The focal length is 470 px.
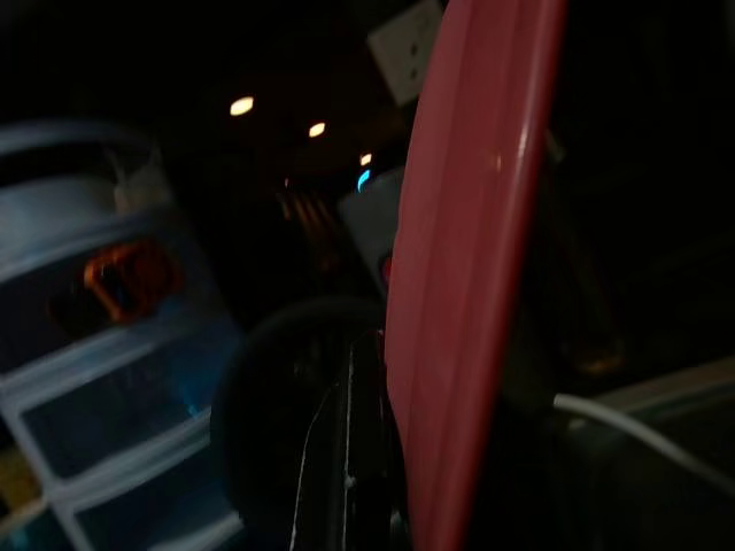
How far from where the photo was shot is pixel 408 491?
6.5 cm

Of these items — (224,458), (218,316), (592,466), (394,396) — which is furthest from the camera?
(218,316)

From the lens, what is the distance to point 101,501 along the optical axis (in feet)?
1.357

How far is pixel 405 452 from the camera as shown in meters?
0.069

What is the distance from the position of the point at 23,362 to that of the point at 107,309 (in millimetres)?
92

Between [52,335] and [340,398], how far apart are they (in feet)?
1.486

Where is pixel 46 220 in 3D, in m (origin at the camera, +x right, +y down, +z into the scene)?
(-0.290, -0.037, 0.411)

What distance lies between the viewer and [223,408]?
268 millimetres

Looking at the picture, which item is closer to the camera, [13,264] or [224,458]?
[224,458]

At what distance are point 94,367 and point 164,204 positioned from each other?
0.577 ft

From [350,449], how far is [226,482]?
0.229 meters

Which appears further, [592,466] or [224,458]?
[592,466]

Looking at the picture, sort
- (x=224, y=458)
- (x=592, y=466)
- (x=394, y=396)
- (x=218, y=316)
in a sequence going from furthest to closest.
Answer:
1. (x=218, y=316)
2. (x=592, y=466)
3. (x=224, y=458)
4. (x=394, y=396)

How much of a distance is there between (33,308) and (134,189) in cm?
14.3

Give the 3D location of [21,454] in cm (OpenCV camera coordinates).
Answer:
(-30.9, 17.0, 40.4)

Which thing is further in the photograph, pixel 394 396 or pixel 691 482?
pixel 691 482

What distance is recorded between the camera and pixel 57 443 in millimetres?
417

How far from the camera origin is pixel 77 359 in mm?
405

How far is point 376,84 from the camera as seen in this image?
1.756 feet

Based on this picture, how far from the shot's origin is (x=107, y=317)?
16.23 inches

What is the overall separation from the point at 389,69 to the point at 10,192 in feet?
1.288

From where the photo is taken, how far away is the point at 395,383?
0.267 feet

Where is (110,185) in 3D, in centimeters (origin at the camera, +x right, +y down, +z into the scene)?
(-25.8, -7.7, 45.8)
